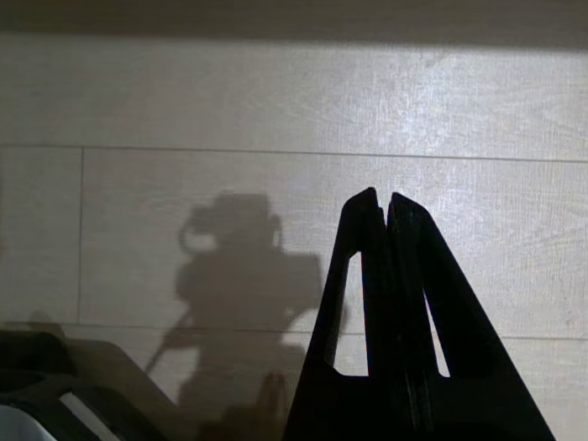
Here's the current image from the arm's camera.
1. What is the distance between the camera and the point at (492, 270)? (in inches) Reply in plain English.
Close to 22.9 in.
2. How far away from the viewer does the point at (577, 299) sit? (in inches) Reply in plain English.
Roughly 22.5 in.
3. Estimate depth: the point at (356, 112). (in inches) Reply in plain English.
Roughly 23.5 in.
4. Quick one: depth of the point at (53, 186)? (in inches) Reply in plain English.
Depth: 24.7 in.
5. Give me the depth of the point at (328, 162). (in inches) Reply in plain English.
Roughly 23.6 in.
